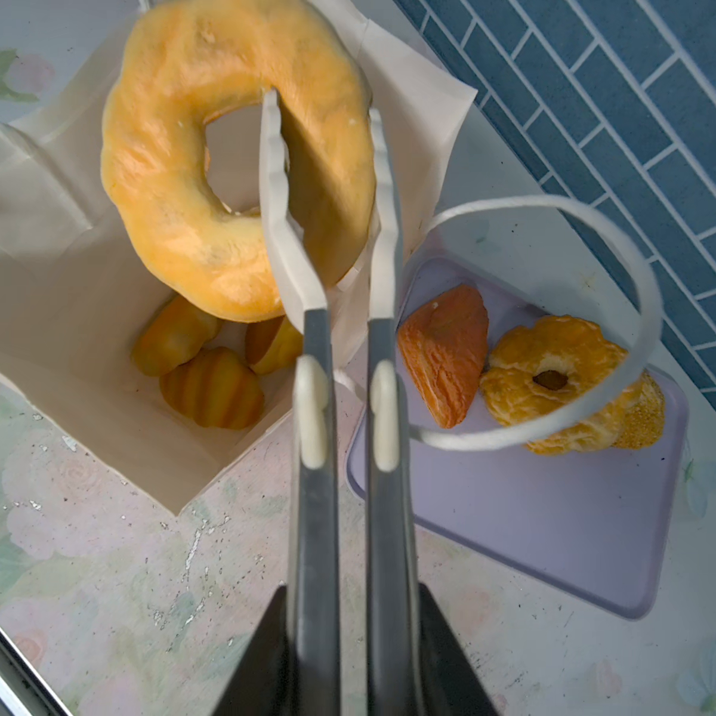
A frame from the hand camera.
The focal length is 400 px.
If the lilac tray @ 537,527 were pushed to the right in the image, would it end up nearer the photo's centre?
Answer: No
On which side of the flaky triangle, right or left as the camera sees it, should a brace go so it doesn't tip when the gripper pulls it sideways?
Answer: Left
